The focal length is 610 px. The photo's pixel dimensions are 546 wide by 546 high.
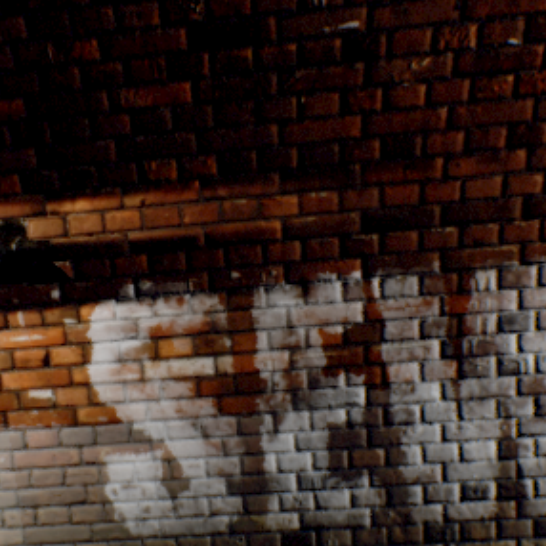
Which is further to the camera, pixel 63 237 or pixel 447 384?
pixel 447 384

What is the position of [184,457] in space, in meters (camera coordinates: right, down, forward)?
(-0.40, 0.82, 2.62)

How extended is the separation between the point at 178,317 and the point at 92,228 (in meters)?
0.52

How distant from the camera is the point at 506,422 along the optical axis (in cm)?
274

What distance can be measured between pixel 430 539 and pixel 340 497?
1.45 ft

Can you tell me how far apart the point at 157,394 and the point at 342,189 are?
115 cm

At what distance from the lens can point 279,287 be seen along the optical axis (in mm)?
2570

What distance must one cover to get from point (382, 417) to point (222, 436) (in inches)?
27.4

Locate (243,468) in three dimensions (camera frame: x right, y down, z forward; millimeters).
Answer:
(-142, 873, 2654)

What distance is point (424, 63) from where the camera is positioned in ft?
7.75

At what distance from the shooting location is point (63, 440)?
2564 mm

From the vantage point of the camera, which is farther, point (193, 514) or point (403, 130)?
point (193, 514)

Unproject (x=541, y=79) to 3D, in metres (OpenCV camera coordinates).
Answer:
(0.94, -0.69, 2.45)

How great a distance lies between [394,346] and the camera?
2656 millimetres

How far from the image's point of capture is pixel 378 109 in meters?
2.42

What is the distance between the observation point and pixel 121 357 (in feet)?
8.36

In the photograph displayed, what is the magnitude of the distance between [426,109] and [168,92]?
3.16 ft

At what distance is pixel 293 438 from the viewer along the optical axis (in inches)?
105

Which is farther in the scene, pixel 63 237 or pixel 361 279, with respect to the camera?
pixel 361 279

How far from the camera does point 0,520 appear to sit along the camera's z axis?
2568 mm

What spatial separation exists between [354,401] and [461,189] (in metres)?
0.96
